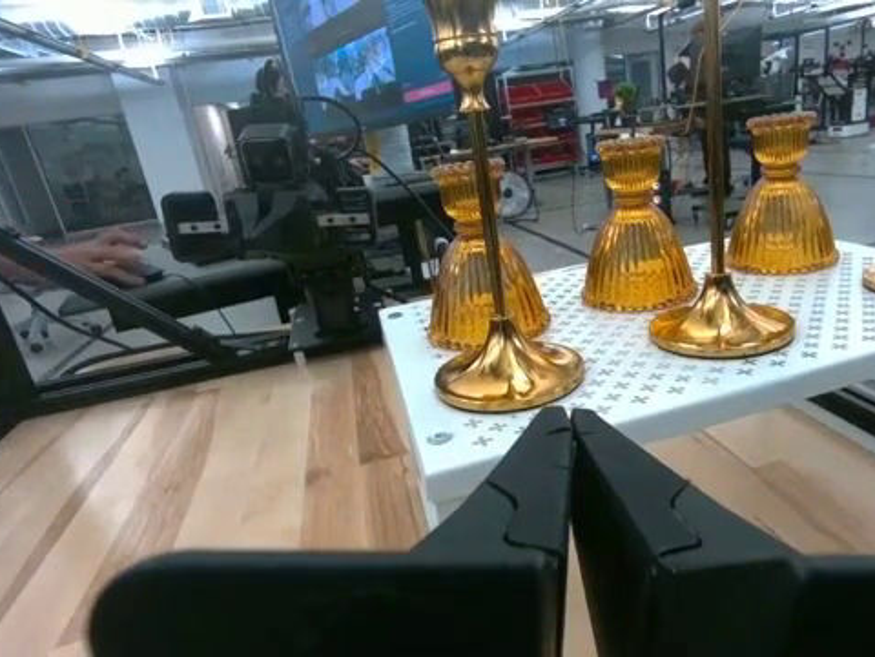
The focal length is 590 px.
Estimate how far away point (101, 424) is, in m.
0.62
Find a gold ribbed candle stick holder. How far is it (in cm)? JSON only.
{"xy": [462, 302], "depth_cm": 31.3}
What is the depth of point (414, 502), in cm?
42.3
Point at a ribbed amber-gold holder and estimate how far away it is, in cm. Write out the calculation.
Location: (640, 280)
Edges: (622, 138), (641, 309)
Span in the image = √((641 - 622)² + (309 - 138)²) = 172 px
Actual span ≈ 10.0 cm
Distance from the camera = focal length · actual span / span in the image = 590 · 10.0 / 172 = 34.3 cm
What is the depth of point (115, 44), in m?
4.19
